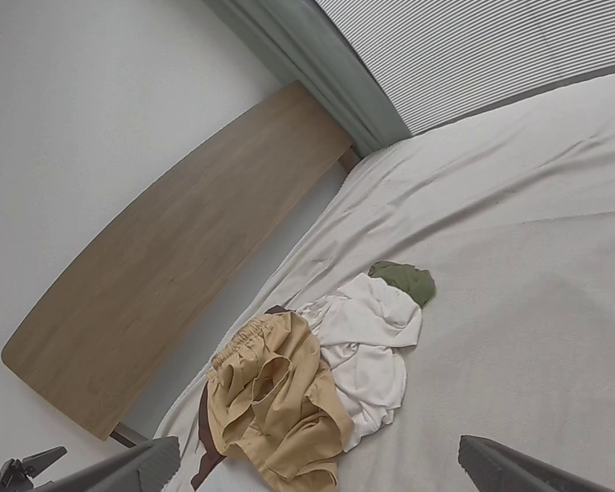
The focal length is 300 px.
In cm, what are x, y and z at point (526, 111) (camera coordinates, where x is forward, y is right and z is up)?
(71.9, 62.2, 40.9)

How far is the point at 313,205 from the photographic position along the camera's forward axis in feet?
4.220

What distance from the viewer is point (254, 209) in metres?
1.060

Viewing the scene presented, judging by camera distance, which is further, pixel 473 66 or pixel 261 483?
pixel 473 66

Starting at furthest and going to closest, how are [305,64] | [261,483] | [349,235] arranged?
[305,64], [349,235], [261,483]

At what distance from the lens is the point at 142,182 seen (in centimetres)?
93.2

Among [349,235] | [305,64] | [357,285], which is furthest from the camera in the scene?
[305,64]

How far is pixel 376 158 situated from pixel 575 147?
0.806 m

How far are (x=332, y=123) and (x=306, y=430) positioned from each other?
1274mm

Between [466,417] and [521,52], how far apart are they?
114.3cm

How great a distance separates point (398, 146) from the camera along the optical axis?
1.185m

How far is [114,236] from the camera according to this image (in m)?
0.808

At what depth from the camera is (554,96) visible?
0.674m

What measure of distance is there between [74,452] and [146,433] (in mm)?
250

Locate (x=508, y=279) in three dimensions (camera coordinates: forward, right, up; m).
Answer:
(0.374, 0.286, -0.041)

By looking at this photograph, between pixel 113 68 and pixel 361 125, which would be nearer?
pixel 113 68

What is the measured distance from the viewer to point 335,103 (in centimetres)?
124.9

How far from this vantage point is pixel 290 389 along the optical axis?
38.0 centimetres

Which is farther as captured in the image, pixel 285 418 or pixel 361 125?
pixel 361 125

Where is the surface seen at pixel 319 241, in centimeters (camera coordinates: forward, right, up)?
(94.1, 3.6, 1.4)

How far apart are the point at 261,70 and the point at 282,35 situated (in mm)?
220

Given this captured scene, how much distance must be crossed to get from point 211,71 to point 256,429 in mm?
1288

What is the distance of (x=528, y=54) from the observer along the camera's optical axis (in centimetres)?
78.8
